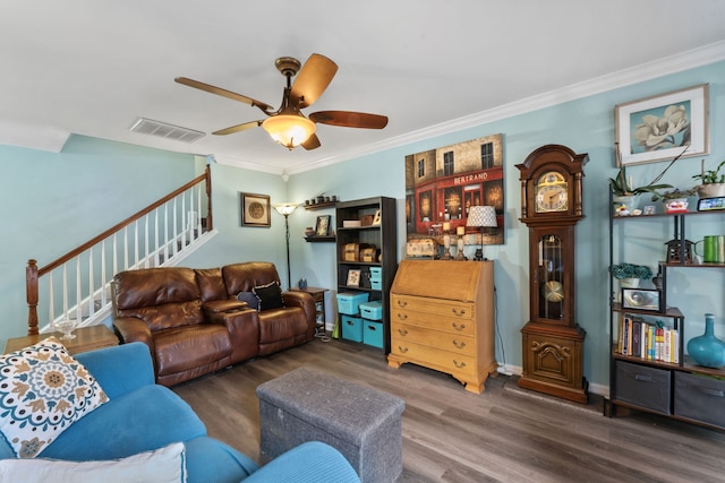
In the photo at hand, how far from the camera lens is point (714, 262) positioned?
1905 mm

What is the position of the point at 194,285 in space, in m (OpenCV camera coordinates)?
(-1.91, 0.50, 3.49)

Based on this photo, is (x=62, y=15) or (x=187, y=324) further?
(x=187, y=324)

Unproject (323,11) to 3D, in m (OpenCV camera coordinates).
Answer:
(-0.21, -1.22, 1.63)

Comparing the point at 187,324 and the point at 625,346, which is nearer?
the point at 625,346

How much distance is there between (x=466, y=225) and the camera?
310 centimetres

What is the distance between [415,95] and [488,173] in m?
1.05

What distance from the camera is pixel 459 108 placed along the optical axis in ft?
9.36

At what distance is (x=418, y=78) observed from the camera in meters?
2.31

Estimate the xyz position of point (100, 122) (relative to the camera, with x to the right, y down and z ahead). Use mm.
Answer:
(-2584, -1172, 3025)

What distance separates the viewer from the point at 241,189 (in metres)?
4.51

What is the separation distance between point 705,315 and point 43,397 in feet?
12.2

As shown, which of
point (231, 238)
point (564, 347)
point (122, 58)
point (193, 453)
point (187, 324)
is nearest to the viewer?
point (193, 453)

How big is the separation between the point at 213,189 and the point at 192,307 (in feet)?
5.60

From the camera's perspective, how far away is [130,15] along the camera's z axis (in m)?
1.63

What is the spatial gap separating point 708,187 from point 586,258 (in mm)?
839

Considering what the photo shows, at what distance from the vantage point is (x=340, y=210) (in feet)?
13.3

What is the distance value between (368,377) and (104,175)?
4183 mm

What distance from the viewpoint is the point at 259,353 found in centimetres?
335

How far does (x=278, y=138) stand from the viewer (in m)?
2.00

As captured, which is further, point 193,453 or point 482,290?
point 482,290

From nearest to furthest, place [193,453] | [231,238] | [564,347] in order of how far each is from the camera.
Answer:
[193,453], [564,347], [231,238]

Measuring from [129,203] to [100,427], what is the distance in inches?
147
